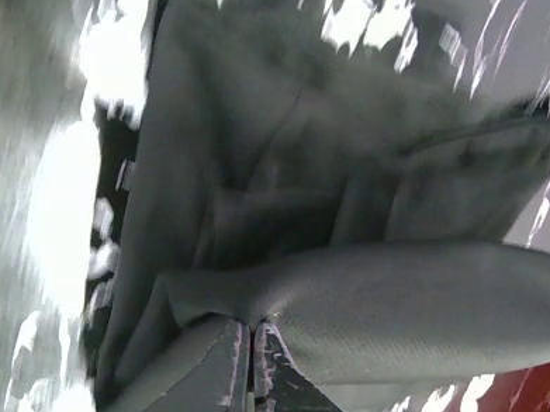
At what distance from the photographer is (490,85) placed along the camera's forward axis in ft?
0.992

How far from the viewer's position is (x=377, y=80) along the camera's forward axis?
0.271 metres

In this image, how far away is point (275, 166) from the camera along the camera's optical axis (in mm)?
268

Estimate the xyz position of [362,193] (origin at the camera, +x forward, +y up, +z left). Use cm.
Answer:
(29.0, 0.6, -4.5)

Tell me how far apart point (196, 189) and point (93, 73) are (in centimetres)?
6.7

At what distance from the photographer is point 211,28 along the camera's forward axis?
22.8cm

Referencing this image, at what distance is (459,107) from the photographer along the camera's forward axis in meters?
0.299

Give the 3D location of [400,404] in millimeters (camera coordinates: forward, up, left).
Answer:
(391, -145, -92)

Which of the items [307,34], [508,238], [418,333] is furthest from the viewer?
[508,238]

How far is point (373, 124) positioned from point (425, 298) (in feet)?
0.361

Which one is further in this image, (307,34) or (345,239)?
(345,239)

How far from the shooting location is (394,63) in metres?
0.272

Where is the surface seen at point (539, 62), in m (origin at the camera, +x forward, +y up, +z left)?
(0.311, 0.078, -0.144)

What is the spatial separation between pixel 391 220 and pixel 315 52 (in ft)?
0.334

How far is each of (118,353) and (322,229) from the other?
12.2 cm

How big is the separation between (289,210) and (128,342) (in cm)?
10.5

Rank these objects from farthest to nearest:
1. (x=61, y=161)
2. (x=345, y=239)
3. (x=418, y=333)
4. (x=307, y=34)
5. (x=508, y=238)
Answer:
(x=508, y=238), (x=345, y=239), (x=307, y=34), (x=61, y=161), (x=418, y=333)

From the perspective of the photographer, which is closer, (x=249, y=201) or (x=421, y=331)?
(x=421, y=331)

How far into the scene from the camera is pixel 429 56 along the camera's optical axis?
0.279 metres

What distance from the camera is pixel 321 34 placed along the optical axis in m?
0.250

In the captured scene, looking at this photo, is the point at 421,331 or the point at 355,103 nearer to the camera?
the point at 421,331

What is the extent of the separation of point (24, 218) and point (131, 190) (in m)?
0.046

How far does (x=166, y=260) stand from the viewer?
263 millimetres
